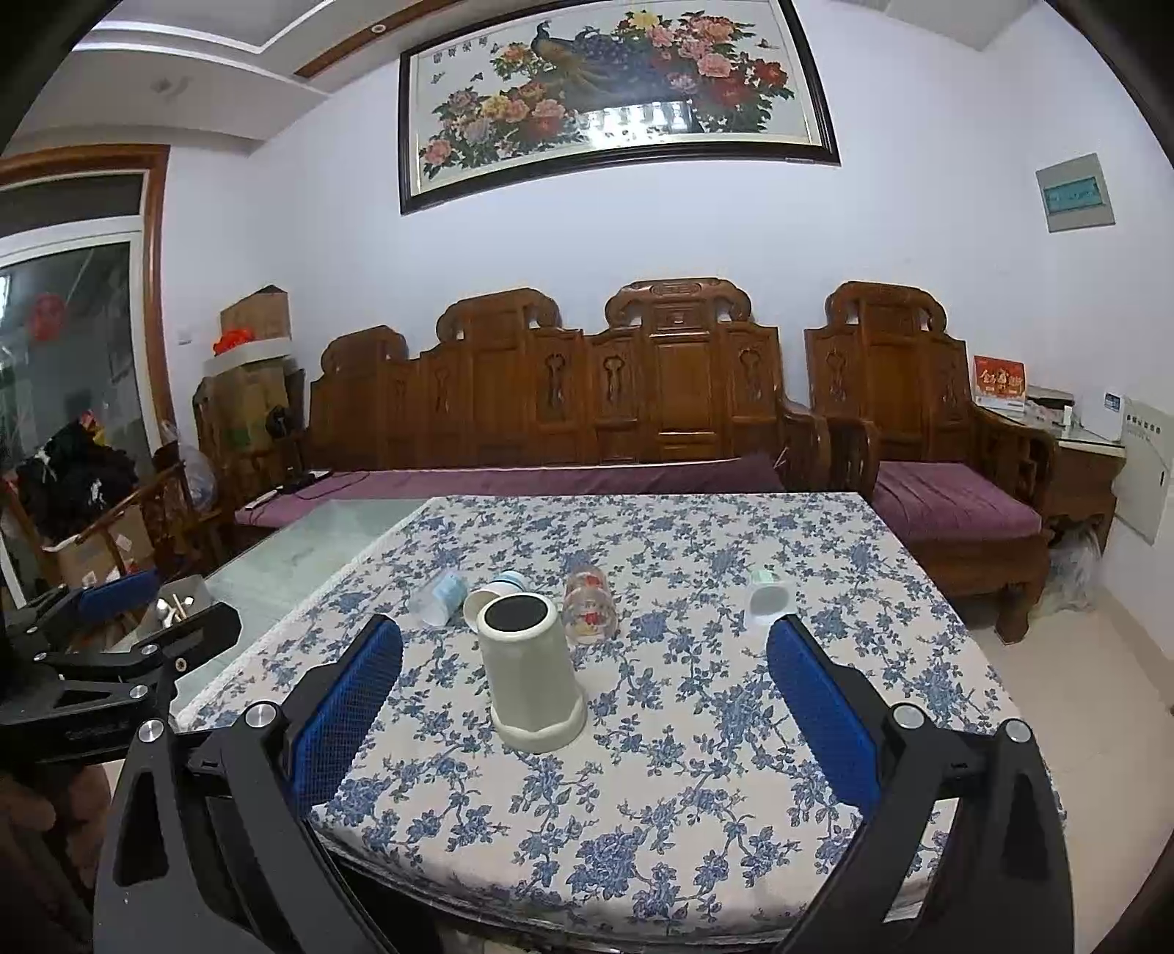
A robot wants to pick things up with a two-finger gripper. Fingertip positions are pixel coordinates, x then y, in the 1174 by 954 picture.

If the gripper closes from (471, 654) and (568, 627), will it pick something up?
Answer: Yes

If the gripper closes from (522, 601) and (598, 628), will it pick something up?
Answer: No

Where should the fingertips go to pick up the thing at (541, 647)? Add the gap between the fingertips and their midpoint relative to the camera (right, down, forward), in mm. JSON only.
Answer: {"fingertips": [[471, 657], [575, 637]], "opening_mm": 90, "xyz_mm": [-51, 129, 363]}

